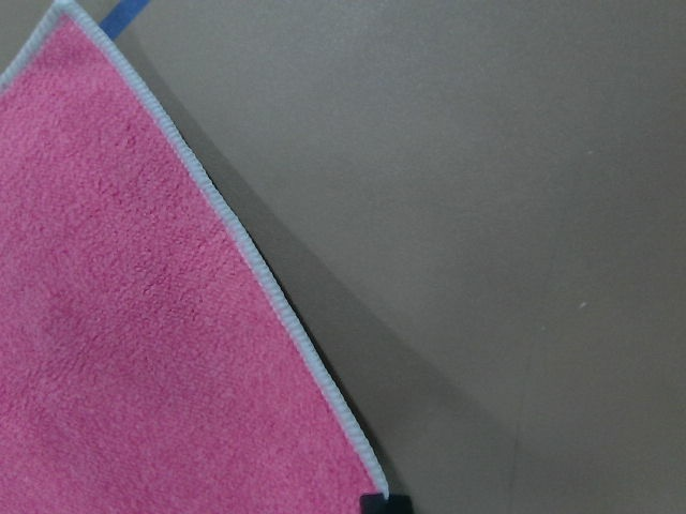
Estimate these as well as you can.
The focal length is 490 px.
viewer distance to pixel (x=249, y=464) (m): 0.191
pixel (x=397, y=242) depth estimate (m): 0.182
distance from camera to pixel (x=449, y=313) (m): 0.178
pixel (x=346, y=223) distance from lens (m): 0.187
